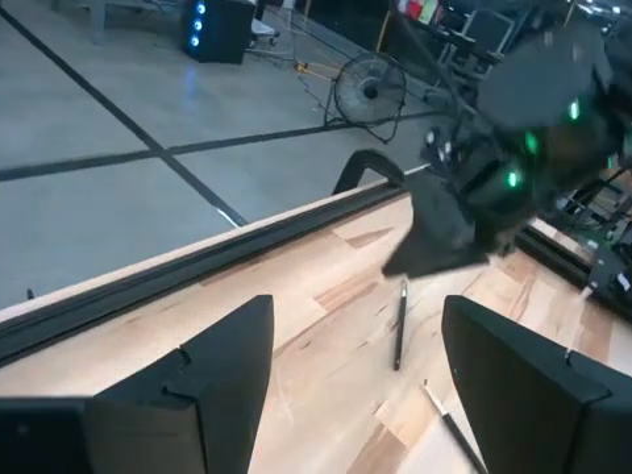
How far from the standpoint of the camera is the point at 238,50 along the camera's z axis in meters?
3.48

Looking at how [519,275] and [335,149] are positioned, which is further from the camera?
[335,149]

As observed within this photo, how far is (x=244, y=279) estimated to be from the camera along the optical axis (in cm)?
41.2

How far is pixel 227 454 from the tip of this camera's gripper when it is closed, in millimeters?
50

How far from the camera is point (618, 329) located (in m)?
0.59

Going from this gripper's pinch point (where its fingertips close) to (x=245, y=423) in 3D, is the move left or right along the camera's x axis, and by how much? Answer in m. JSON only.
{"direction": "left", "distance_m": 0.027}

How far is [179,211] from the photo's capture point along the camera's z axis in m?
1.84

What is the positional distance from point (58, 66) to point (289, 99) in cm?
154.1

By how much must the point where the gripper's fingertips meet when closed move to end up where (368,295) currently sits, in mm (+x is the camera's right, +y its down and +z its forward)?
(43, 43, 350)

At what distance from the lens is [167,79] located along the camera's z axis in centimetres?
288.2

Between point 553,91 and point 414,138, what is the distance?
3510 mm

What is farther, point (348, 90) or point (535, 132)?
point (348, 90)

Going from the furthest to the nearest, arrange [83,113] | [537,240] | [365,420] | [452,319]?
[83,113], [537,240], [365,420], [452,319]

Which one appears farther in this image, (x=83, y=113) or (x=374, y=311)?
(x=83, y=113)

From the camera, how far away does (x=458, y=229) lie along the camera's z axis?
0.937 feet

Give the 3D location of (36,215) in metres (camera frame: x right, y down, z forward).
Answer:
(-1.006, -0.077, 1.552)

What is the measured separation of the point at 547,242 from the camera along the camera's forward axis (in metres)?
0.71

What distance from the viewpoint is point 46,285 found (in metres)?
1.34

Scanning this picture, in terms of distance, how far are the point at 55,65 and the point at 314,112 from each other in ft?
5.60

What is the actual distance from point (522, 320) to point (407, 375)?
221 millimetres

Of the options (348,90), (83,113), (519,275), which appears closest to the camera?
(519,275)

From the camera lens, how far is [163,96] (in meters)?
2.65

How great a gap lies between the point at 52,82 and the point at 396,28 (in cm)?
319.5

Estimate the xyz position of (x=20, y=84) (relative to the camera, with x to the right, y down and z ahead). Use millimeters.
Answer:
(-1505, -774, 2202)

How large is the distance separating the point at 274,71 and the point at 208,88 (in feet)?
3.13

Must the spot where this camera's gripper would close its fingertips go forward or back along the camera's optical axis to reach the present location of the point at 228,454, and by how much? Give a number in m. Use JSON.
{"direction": "back", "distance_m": 0.038}

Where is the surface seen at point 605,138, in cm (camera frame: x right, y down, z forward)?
(19.1, -6.5, 27.5)
